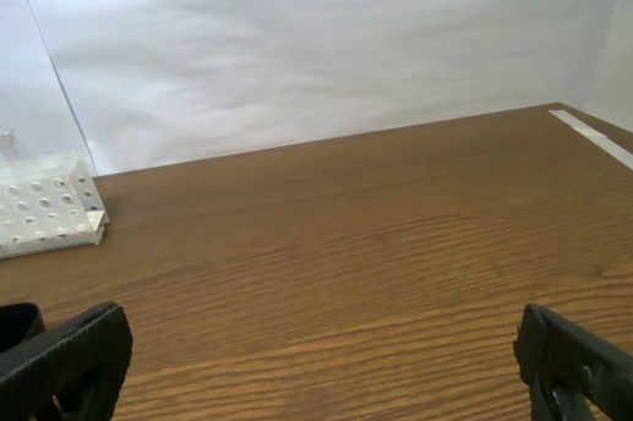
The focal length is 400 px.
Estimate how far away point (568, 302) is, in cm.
32.3
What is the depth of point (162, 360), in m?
0.307
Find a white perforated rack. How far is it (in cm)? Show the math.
Location: (17, 208)
Endpoints: (6, 164), (21, 253)
Size in the image = √((21 − 6)² + (253 − 164)²) = 90 px
Physical size ≈ 9.9 cm
Depth = focal length × physical size ÷ size in the image = 400 × 9.9 ÷ 90 = 44.0 cm
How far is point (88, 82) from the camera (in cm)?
54.3
